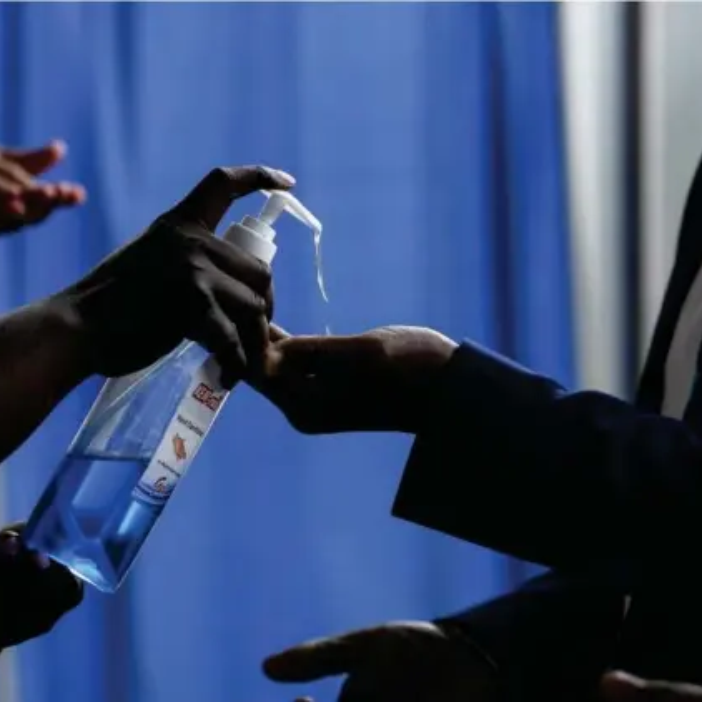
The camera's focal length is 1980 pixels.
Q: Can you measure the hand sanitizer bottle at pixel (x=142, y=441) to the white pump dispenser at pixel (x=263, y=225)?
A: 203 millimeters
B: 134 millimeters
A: B: 134 millimeters
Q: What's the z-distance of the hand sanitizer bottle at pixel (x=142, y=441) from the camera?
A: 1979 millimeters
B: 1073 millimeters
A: B: 1073 millimeters
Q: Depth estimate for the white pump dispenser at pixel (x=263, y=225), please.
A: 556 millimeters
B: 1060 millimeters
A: B: 1060 millimeters
